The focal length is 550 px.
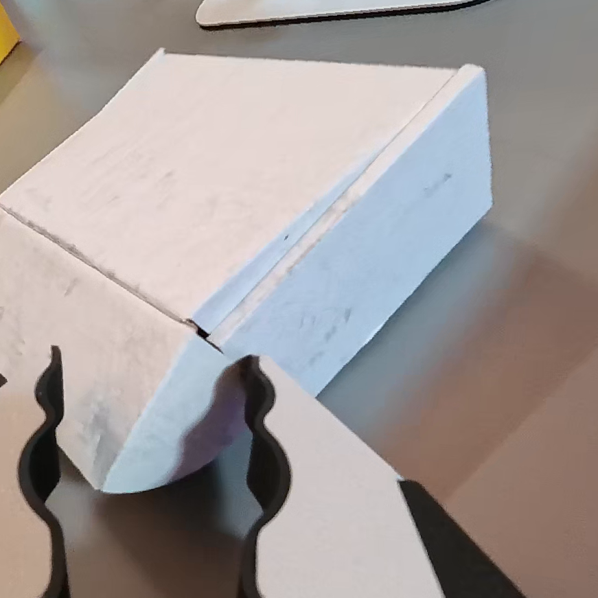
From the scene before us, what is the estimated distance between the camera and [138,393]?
0.453 feet

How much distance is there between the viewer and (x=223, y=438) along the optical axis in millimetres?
159

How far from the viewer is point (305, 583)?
7.0 centimetres

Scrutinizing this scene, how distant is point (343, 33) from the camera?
1.118 ft

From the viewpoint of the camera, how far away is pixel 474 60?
0.285 m

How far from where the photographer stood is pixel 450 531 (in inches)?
3.35

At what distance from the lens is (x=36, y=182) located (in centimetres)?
21.8
